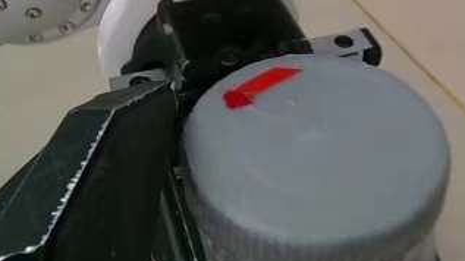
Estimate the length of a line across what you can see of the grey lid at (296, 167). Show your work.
Physical size ~ 4.4 cm
Opposite edges: (187, 167), (448, 167)
Size in pixels = 448 - 187 = 261 px
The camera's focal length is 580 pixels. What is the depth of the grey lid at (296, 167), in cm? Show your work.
Depth = focal length * physical size / size in pixels = 580 * 4.4 / 261 = 9.8 cm
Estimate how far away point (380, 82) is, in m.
0.117
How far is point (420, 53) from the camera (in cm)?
46.6
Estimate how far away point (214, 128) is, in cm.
10.3
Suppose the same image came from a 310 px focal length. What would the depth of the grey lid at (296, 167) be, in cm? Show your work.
Depth = focal length * physical size / size in pixels = 310 * 4.4 / 261 = 5.2 cm
